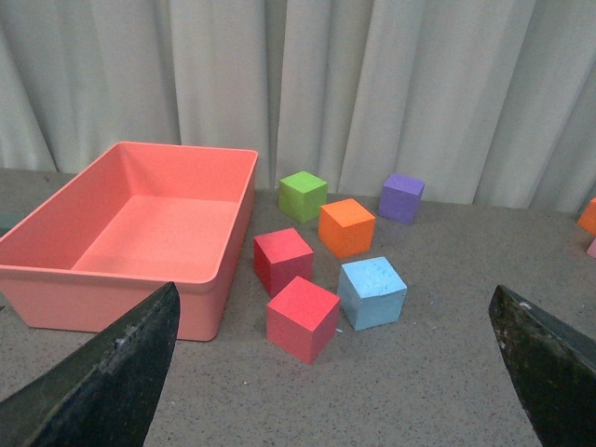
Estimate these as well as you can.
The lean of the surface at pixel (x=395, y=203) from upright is 0°.
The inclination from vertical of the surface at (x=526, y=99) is 0°.
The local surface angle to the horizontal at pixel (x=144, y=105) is 89°.
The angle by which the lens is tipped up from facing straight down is 57°.
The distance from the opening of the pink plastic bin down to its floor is 0.100 meters.
